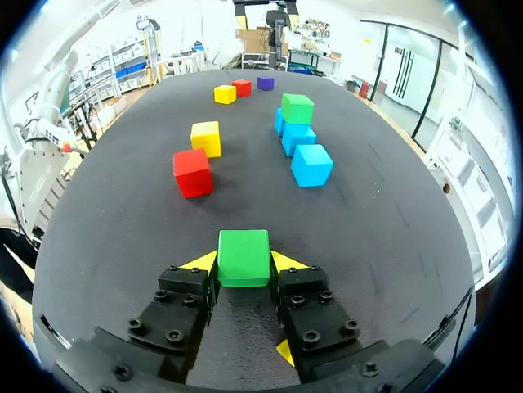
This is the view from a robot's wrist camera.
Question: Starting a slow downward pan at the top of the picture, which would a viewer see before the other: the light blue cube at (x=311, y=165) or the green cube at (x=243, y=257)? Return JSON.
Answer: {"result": "the light blue cube"}

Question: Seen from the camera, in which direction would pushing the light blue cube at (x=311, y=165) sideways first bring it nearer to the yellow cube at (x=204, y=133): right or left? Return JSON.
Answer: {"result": "left"}

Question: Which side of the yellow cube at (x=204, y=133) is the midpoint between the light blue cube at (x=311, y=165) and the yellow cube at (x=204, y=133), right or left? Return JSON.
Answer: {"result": "right"}

